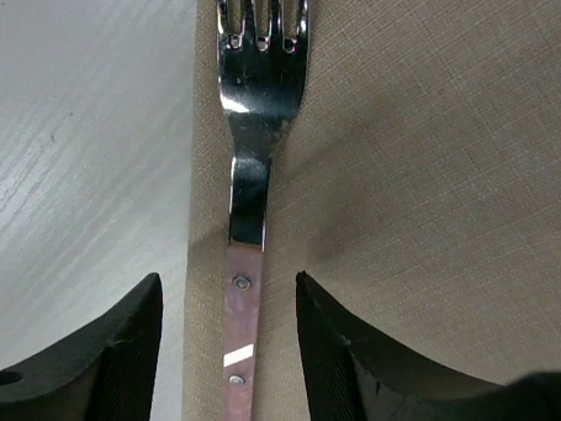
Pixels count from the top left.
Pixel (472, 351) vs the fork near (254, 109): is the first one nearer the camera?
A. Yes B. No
B
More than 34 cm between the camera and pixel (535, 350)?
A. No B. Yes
A
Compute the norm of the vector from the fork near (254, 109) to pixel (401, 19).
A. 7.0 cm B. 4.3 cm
B
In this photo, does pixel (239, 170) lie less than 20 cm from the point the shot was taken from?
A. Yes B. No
A
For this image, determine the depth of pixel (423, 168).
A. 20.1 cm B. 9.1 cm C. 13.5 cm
C
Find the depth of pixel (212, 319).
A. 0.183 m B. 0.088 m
A
